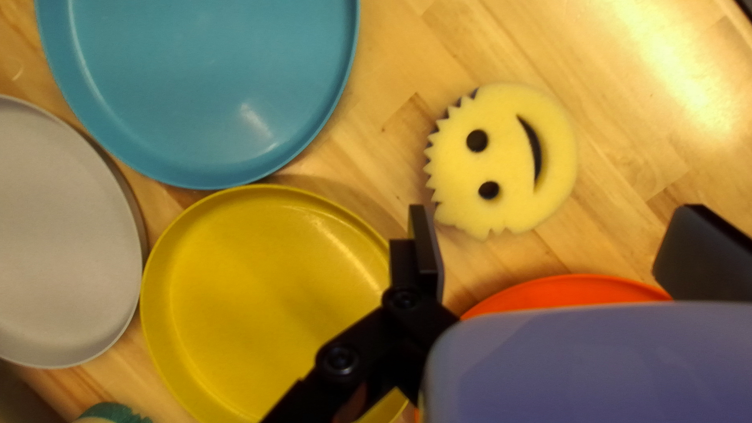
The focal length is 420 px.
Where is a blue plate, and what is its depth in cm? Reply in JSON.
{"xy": [199, 80], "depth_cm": 33.1}
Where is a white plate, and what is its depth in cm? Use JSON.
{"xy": [71, 229], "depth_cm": 38.4}
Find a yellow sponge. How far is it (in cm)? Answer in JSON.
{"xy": [499, 168], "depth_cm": 27.8}
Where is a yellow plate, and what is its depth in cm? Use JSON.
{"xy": [267, 272], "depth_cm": 36.4}
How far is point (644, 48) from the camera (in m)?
0.279
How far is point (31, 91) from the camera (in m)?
0.359
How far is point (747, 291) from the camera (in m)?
0.113
